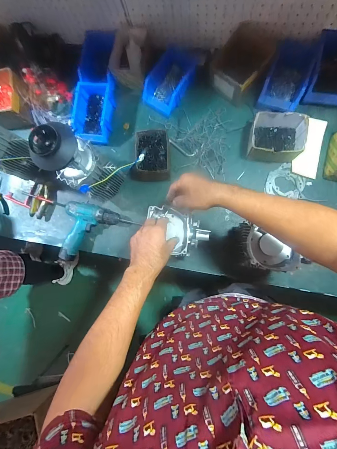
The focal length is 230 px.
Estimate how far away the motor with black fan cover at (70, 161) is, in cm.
63.1
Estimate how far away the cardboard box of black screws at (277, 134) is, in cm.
68.6
